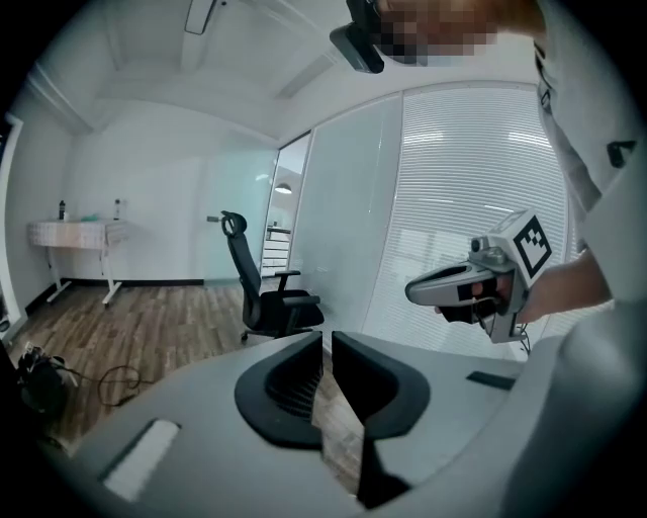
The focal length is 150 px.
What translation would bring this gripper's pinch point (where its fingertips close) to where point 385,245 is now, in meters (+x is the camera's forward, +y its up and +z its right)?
(0.901, 0.141, 0.412)

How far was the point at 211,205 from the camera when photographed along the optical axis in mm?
1818

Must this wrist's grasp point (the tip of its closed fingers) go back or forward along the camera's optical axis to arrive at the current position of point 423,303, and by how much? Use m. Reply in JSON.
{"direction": "forward", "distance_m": 0.046}

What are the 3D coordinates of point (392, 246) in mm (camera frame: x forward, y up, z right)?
(975, 79, 456)

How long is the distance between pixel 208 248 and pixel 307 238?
156.8 cm

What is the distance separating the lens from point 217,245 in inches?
79.45

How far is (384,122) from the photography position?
968mm

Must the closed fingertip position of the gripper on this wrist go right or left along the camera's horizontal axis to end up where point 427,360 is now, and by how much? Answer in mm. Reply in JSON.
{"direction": "right", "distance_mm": 42}

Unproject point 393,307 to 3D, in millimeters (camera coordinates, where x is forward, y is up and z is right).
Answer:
(951, -330, 463)

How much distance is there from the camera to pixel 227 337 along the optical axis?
3.940ft

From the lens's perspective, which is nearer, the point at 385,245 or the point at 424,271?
the point at 424,271

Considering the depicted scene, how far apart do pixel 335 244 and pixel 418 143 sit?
1.020m

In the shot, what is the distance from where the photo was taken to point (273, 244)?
9.499ft

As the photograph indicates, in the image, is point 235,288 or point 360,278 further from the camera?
point 235,288

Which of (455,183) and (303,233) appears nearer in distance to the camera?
(455,183)

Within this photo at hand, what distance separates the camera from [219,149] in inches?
64.74

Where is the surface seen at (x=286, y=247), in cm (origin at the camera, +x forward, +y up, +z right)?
(311.1, 22.3, -79.4)

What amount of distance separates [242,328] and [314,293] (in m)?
0.846

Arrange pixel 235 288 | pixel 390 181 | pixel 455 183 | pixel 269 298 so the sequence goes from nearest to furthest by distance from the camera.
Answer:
pixel 455 183 < pixel 390 181 < pixel 269 298 < pixel 235 288

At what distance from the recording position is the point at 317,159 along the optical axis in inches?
60.16

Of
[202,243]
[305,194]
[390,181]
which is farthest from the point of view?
[202,243]

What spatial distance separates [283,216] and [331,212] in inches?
62.07

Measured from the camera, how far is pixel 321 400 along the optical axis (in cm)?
81.9

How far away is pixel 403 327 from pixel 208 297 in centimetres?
224.0

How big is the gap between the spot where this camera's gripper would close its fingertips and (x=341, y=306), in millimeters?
1223

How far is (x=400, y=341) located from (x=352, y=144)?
1660 millimetres

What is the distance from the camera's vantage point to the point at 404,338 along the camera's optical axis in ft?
2.873
